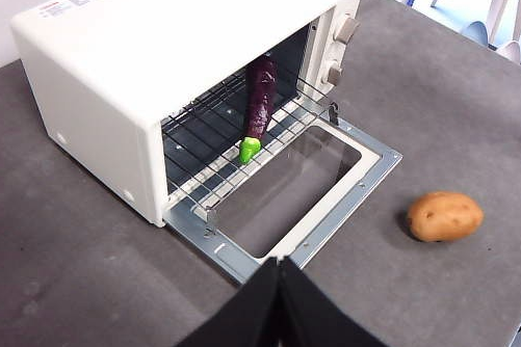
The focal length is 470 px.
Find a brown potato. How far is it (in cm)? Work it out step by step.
Pixel: (444, 215)
Endpoints: (406, 216), (484, 216)
Apparent size = 484 - 406 = 78 px
Physical size ~ 9.4 cm
Distance from the camera = focal length * physical size / apparent size = 470 * 9.4 / 78 = 56.6 cm
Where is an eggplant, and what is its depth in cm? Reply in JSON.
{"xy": [258, 107], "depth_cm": 56.8}
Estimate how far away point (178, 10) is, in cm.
51.0
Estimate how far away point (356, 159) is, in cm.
64.9
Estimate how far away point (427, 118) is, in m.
0.765
